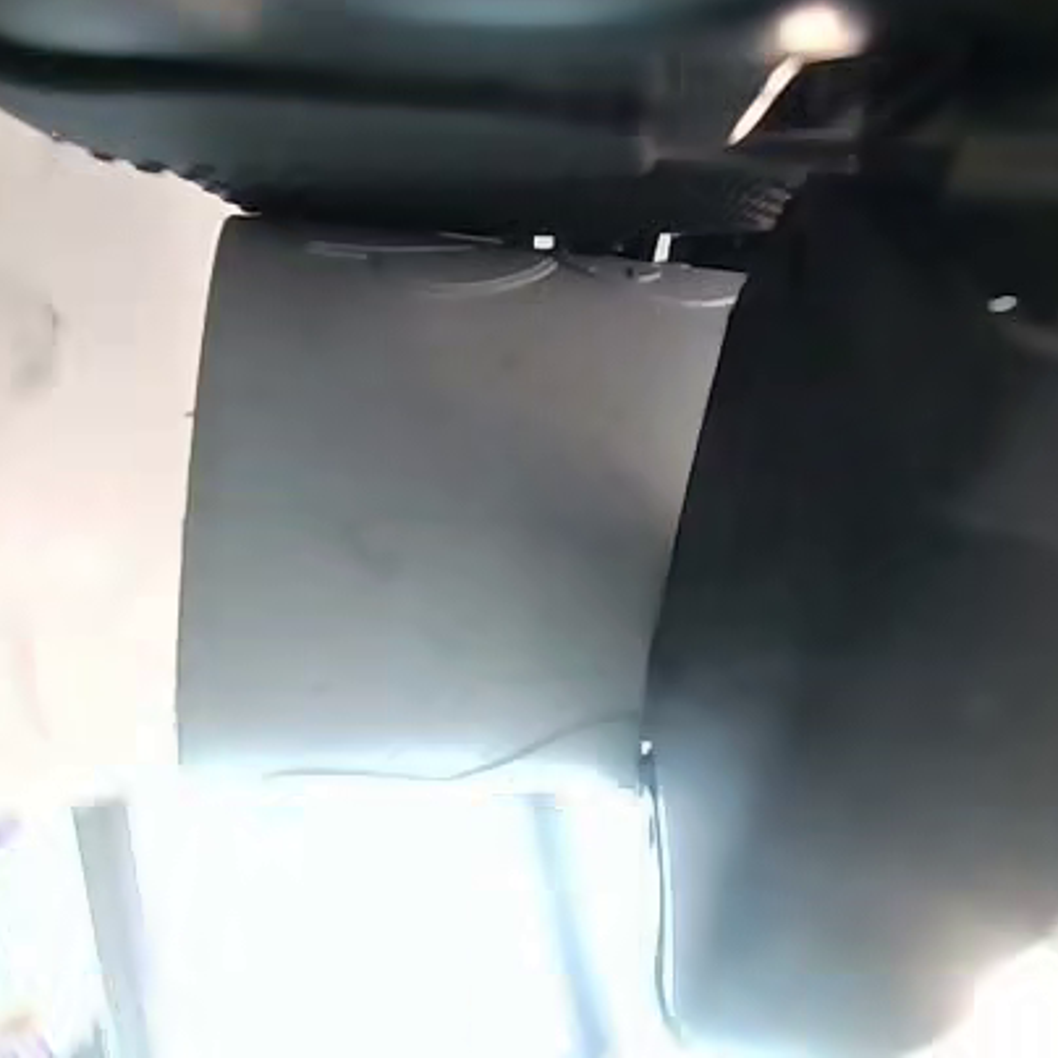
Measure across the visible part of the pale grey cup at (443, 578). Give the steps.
Actual size: about 5.2 cm
Endpoints: (422, 778), (479, 250)
Size in the image = sqrt((479 - 422)^2 + (778 - 250)^2) = 531 px
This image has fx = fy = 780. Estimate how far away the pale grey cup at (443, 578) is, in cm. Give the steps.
Distance from the camera = focal length * actual size / size in the image = 780 * 5.2 / 531 = 7.6 cm
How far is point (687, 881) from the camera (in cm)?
6.8
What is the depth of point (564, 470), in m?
0.075
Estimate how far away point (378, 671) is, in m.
0.076
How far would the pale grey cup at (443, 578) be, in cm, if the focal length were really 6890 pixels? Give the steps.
Distance from the camera = focal length * actual size / size in the image = 6890 * 5.2 / 531 = 67.5 cm
